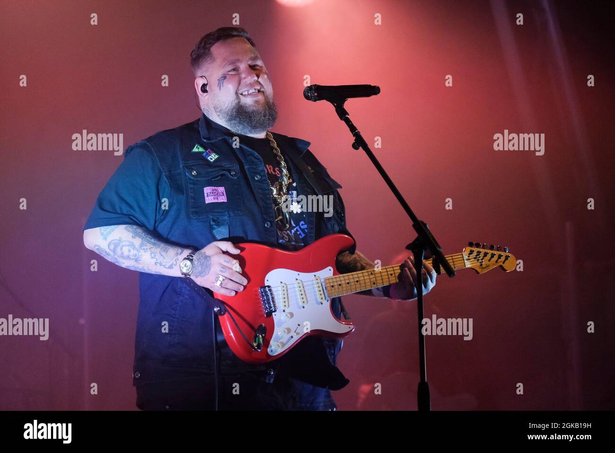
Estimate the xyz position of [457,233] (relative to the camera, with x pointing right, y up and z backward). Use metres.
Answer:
(0.84, -0.04, -3.19)

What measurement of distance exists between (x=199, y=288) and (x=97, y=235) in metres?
0.51

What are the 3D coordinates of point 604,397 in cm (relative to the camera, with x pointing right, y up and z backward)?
(166, -96, -318)

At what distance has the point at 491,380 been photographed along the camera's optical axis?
10.3ft

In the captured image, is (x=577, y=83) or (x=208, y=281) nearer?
(x=208, y=281)

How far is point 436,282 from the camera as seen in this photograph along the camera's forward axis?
3.15 m

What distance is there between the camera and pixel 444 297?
3.16m

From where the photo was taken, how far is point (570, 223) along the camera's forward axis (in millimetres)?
3256

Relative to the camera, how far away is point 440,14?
3.25 m

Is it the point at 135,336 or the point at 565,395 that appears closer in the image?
the point at 135,336

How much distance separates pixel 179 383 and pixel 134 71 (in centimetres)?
157

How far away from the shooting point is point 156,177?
8.36 feet

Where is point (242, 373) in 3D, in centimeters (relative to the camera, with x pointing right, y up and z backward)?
(-28, -64, -249)

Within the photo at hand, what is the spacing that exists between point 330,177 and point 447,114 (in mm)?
827

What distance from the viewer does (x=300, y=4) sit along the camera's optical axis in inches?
122

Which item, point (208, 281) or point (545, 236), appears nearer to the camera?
point (208, 281)

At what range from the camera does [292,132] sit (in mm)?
3068

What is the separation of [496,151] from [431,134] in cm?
39

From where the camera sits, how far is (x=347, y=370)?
3.06m

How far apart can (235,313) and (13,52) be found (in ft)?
5.80

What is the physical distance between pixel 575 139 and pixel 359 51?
135 centimetres
